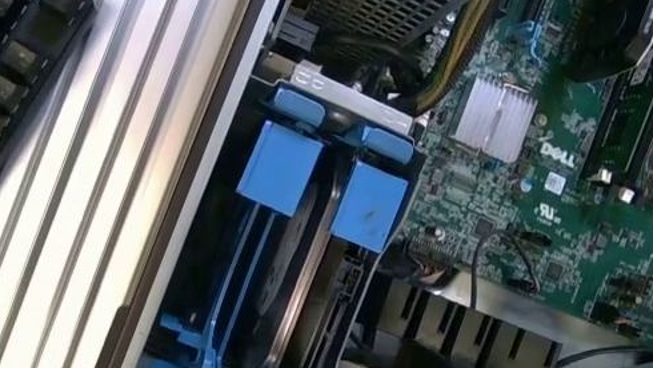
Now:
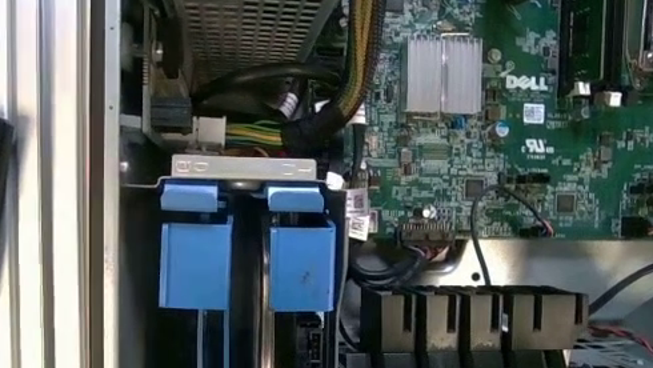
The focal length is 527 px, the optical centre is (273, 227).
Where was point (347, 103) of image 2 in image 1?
[424, 99]
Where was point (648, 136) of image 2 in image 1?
[639, 240]
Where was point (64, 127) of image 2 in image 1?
[141, 32]
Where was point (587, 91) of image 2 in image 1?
[607, 179]
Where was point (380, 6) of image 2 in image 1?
[483, 27]
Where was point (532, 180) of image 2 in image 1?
[534, 240]
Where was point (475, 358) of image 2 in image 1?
[452, 362]
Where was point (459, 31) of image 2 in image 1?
[520, 86]
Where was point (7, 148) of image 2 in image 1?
[84, 28]
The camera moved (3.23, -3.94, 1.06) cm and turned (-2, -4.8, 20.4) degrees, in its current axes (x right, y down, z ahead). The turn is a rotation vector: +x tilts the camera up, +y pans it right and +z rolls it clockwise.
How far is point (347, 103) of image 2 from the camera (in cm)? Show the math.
Same point in image 1: (424, 99)
Lens distortion: small
With the camera's turn undone = (424, 99) rotated by (2, 4.8, -20.4) degrees = (414, 22)
Shift in y = 22 - 103 = -81 px
Pixels from centre = 22 - 227 = -205 px
Depth = (focal length * move down - pixels from centre * move ahead) / shift = (527 * (-3.94) - (-205) * 1.06) / (-81) = (-2076.38 - (-217.3)) / (-81) = -1859.08 / (-81) = 23.0 cm
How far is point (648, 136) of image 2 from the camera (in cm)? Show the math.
Same point in image 1: (639, 240)
Lens distortion: small
With the camera's turn undone = (639, 240) rotated by (2, 4.8, -20.4) degrees = (686, 77)
Shift in y = 77 - 136 = -59 px
Pixels from centre = 77 - 227 = -150 px
Depth = (focal length * move down - pixels from centre * move ahead) / shift = (527 * (-3.94) - (-150) * 1.06) / (-59) = (-2076.38 - (-159)) / (-59) = -1917.38 / (-59) = 32.5 cm
